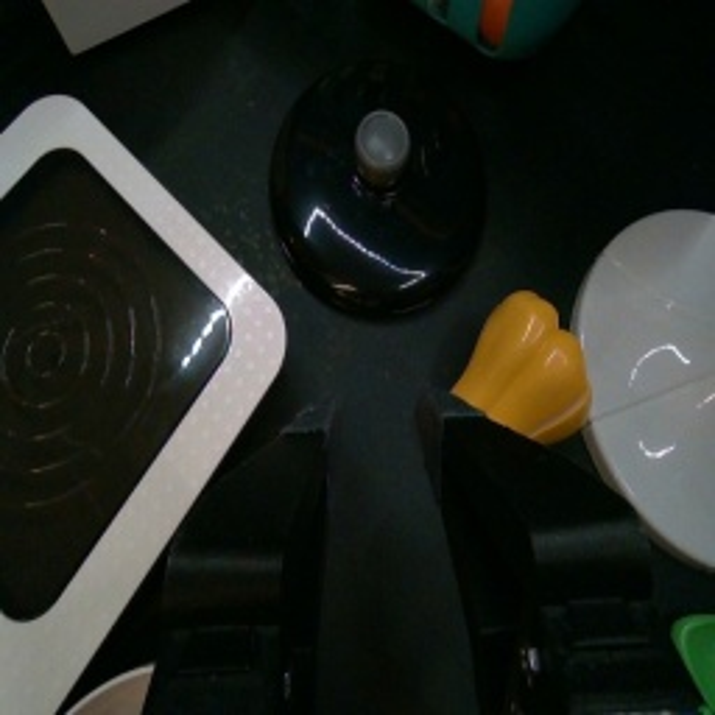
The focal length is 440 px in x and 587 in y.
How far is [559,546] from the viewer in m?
0.071

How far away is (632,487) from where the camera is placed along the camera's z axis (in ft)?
0.623

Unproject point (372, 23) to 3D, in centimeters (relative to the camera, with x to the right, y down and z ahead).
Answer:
(1.0, -15.0, 26.0)

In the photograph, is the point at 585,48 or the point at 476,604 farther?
the point at 585,48

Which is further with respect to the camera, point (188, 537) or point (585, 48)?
point (585, 48)

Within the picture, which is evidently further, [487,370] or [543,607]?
[487,370]

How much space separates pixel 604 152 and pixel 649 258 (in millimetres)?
56

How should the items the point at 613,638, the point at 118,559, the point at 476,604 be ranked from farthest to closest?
the point at 118,559 → the point at 476,604 → the point at 613,638

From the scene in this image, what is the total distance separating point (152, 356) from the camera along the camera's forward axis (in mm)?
174

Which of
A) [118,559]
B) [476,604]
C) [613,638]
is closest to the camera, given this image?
[613,638]

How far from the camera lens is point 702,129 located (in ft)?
0.807

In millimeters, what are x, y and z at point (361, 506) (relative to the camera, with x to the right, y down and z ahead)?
(2, 48, 191)

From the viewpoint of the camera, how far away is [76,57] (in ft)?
0.816

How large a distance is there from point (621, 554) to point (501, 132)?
0.213 meters

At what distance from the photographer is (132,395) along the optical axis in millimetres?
170

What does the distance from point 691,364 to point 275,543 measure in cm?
21.4

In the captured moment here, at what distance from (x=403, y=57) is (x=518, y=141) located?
0.076m

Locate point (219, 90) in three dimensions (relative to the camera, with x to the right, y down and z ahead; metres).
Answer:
(-0.078, -0.113, 0.246)

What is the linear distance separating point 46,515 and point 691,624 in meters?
0.258

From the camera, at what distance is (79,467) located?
162 millimetres

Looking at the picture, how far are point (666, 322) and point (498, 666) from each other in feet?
0.560

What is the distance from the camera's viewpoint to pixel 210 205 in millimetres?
227

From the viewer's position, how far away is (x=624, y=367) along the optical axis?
0.202 m
